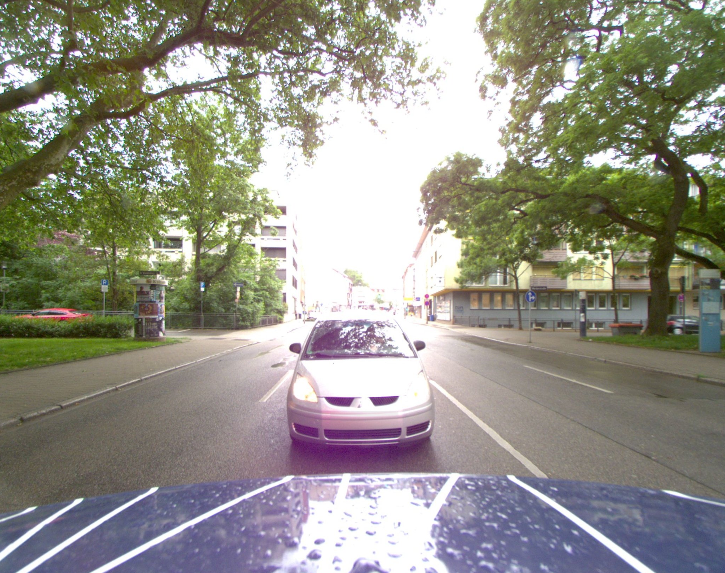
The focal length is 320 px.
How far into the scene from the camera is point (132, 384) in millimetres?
6993

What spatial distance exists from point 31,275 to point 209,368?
25801 mm

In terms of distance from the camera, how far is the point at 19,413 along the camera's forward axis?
4849mm

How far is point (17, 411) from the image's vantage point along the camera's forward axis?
495 centimetres

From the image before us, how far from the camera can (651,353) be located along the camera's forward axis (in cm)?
1209

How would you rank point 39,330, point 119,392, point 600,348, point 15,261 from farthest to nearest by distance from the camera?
point 15,261 → point 39,330 → point 600,348 → point 119,392

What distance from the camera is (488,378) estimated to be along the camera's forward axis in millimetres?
7808

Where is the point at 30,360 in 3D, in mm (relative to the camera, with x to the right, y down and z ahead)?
(-9011, 2008, 8116)

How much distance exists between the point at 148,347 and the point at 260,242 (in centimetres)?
3423

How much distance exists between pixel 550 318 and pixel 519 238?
55.3 feet

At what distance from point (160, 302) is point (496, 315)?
31.9 metres

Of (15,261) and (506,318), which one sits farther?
(506,318)

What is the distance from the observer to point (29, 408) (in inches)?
200

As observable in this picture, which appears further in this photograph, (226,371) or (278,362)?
(278,362)

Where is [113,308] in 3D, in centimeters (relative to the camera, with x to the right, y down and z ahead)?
(-2057, 186, 2541)

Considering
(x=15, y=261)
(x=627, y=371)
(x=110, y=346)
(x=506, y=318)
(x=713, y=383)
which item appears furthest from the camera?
(x=506, y=318)

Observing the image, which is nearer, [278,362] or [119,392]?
[119,392]

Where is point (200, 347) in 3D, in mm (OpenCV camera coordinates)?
(-6997, 2663, 13300)

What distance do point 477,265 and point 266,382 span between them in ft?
62.5

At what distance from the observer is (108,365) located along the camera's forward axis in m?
8.91

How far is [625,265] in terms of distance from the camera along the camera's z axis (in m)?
30.6

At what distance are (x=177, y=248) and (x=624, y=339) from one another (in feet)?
139

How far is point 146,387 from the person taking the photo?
6976mm
